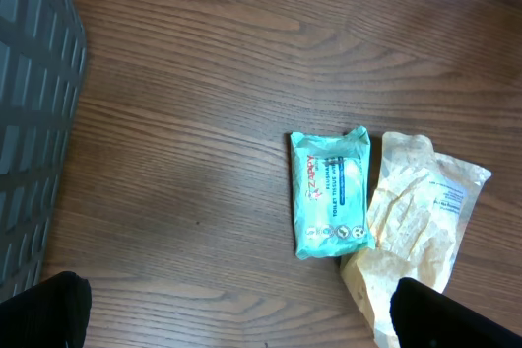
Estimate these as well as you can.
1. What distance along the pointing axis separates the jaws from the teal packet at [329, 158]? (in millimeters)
215 millimeters forward.
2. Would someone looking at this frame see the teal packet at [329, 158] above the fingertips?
Yes.
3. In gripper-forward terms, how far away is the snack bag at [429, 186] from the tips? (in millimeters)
I'd say 195 millimeters.
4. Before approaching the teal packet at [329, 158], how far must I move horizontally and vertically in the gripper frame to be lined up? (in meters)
You'd move 0.088 meters to the right and 0.046 meters down.
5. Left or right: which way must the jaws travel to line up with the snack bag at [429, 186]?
For the snack bag at [429, 186], it's right.
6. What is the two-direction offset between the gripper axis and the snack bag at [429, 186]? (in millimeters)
Aligning the claw with the snack bag at [429, 186] in the gripper's frame takes 181 millimeters to the right and 66 millimeters down.
